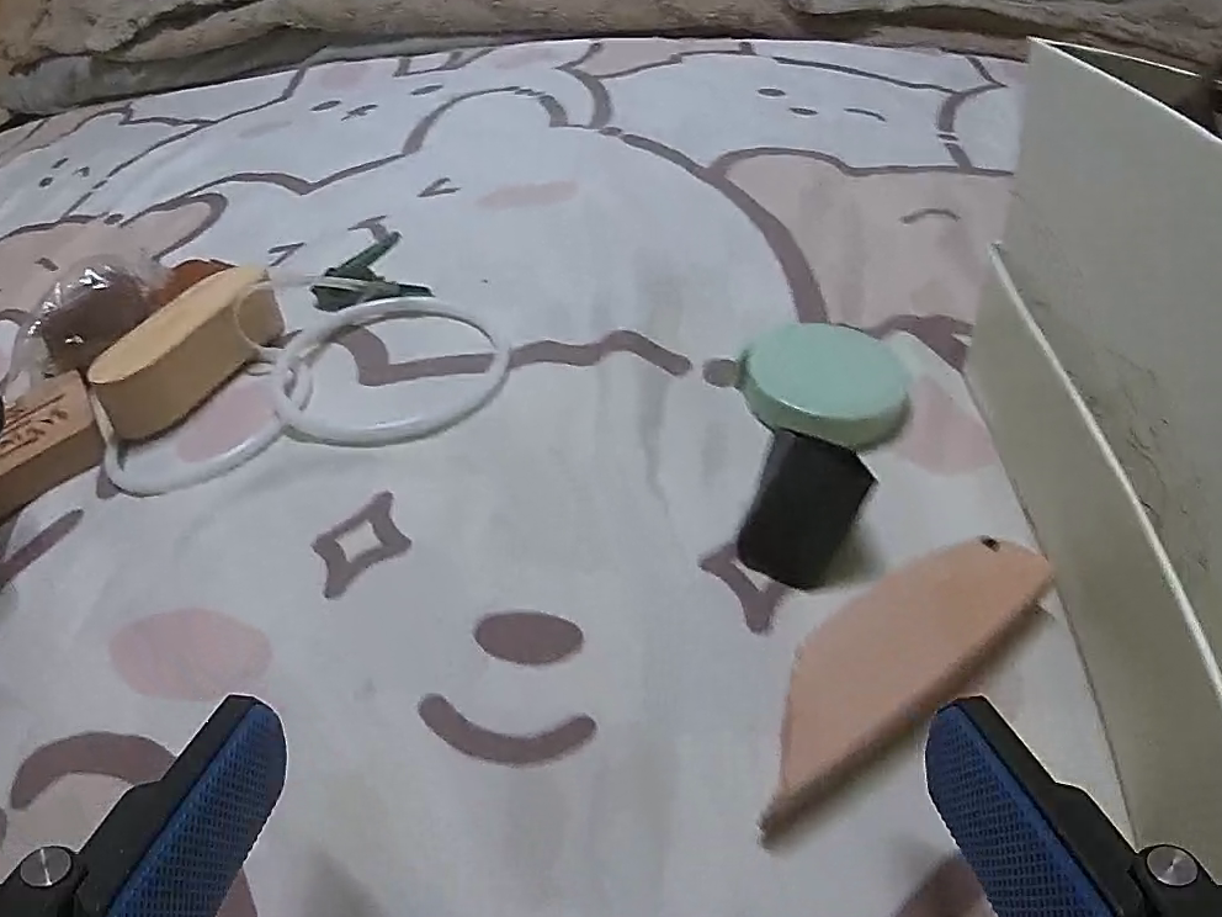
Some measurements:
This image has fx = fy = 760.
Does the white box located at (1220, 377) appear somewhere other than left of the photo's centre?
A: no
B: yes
B
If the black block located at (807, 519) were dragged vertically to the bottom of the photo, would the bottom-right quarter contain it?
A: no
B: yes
B
